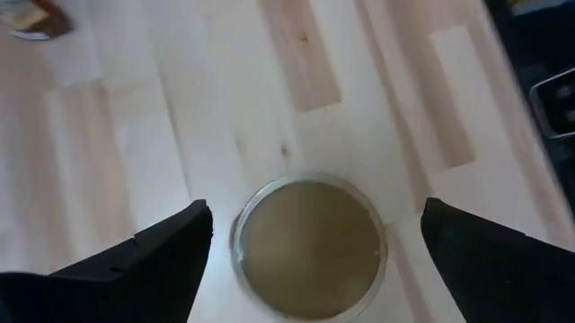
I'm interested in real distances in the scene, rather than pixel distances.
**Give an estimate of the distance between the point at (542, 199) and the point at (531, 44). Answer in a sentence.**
The 3D distance between the point at (542, 199) and the point at (531, 44) comes to 13.2 cm.

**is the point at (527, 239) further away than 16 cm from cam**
no

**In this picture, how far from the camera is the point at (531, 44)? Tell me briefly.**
The depth of the point at (531, 44) is 24.6 cm.

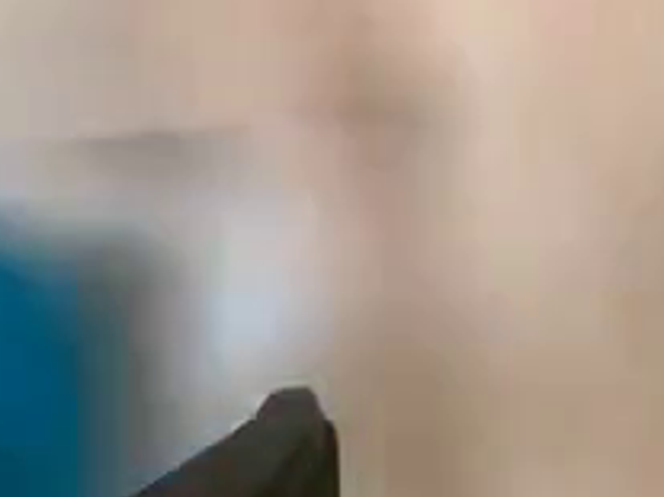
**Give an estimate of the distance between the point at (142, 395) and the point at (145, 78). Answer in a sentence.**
The 3D distance between the point at (142, 395) and the point at (145, 78) comes to 7.2 cm.

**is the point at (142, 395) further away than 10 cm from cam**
yes

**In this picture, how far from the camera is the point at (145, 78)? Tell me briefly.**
The depth of the point at (145, 78) is 24.6 cm.

